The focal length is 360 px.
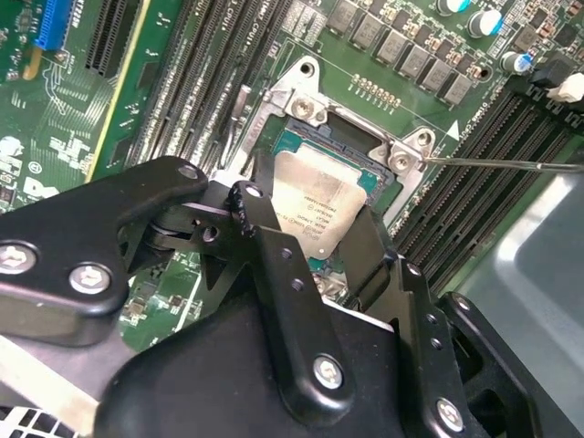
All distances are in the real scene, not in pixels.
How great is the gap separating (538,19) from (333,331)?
14.2cm

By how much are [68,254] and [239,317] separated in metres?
0.03

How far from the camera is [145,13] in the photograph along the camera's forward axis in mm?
101

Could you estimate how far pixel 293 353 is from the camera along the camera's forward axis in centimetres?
6.2

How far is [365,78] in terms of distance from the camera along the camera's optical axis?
14.0cm

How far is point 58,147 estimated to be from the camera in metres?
0.15

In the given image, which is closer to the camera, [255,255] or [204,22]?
[255,255]

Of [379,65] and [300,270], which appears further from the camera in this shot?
[379,65]

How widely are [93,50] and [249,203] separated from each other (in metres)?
0.08

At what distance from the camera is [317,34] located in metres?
0.13

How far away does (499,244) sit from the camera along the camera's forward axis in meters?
0.17

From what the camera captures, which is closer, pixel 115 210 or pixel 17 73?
pixel 115 210

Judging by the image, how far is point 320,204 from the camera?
14.8cm

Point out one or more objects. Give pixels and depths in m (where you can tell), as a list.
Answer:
- cpu (319, 205): 0.148 m
- thin socket lever (493, 164)

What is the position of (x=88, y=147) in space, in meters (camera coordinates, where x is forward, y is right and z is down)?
(0.150, -0.085, -0.029)

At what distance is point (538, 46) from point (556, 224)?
0.247 feet

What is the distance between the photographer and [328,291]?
0.18 m

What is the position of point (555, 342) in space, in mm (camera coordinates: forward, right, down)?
(133, 99, 47)
